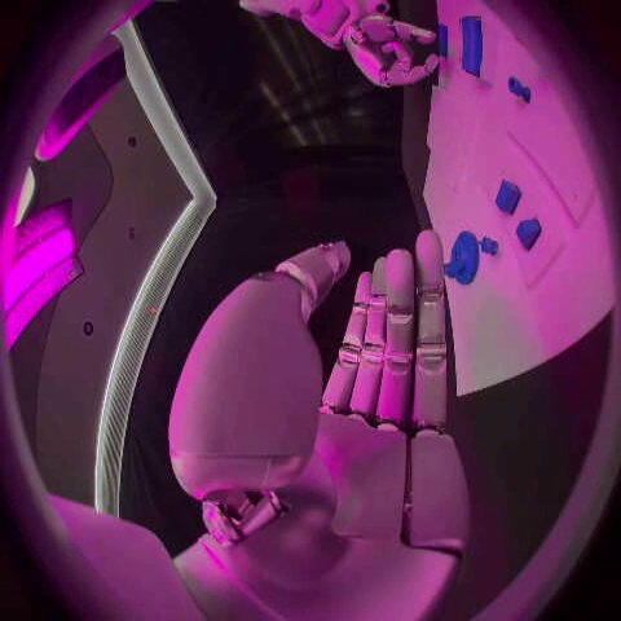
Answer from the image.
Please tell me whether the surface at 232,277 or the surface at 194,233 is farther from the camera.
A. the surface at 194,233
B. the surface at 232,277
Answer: A.
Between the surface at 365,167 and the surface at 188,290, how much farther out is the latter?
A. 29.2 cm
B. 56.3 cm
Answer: A.
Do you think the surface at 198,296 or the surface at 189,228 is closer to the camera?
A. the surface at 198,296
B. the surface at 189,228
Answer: A.
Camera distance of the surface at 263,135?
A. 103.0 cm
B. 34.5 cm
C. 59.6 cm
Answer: A.
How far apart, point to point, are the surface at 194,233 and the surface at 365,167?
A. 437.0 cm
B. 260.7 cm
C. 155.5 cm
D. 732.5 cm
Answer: C.
